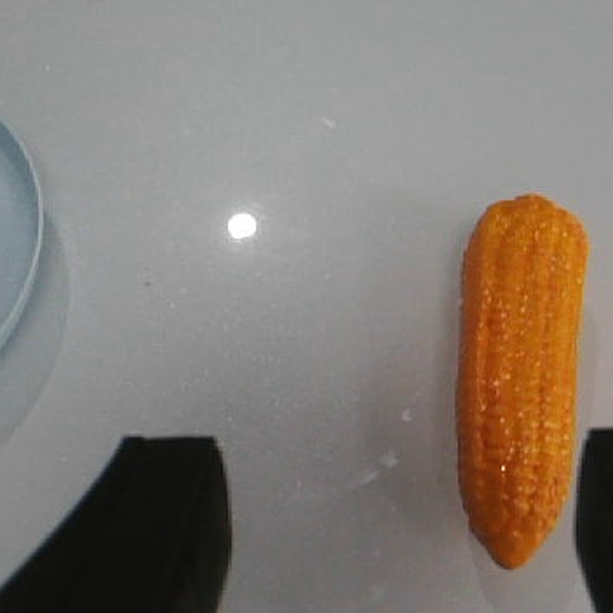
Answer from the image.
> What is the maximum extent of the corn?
13.3 cm
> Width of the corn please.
4.0 cm
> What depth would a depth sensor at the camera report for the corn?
31.1 cm
